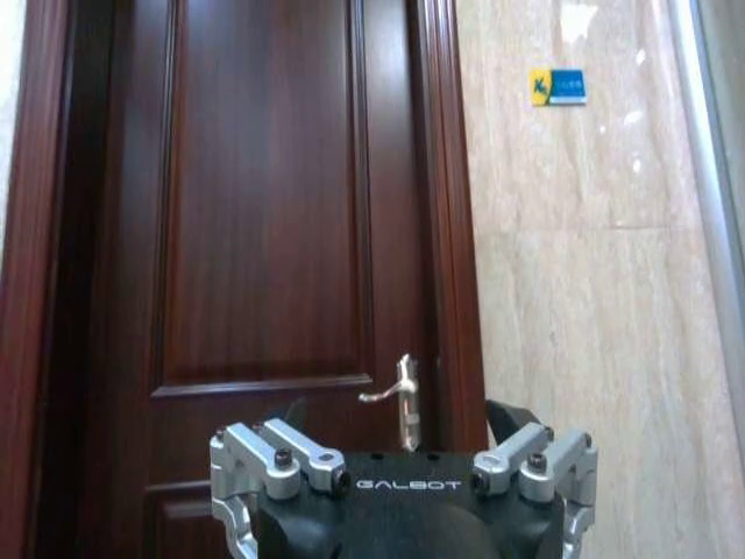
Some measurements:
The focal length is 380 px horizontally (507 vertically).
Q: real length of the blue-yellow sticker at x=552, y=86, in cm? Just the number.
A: 11.9
